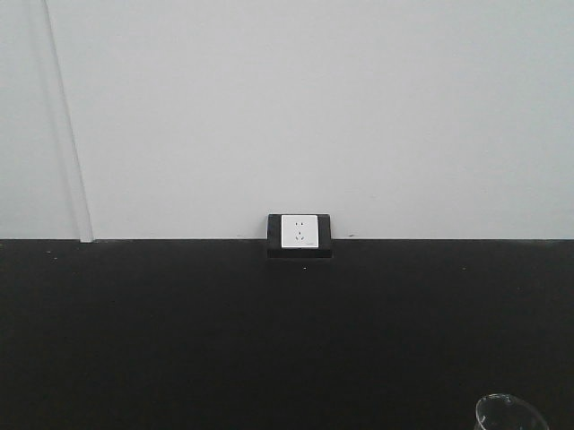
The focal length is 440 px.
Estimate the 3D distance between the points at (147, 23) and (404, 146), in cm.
59.4
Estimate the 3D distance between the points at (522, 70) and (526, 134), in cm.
14.1
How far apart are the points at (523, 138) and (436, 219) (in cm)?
25.8
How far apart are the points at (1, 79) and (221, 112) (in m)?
0.46
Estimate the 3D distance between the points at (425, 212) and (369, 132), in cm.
24.8
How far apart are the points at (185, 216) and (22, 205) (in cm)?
37.8
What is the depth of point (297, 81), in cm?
92.4
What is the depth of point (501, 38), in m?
0.89
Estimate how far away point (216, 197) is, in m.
1.03
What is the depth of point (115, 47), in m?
0.90
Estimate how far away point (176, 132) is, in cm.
96.4
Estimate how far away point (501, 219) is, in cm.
107.1
